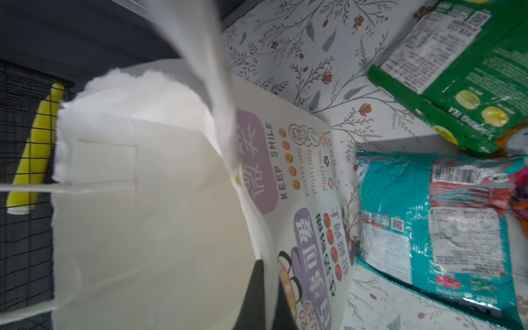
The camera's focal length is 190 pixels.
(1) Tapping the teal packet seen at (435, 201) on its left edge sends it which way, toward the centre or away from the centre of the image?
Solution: Away from the centre
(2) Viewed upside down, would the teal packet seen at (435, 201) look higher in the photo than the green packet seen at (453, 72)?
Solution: Yes
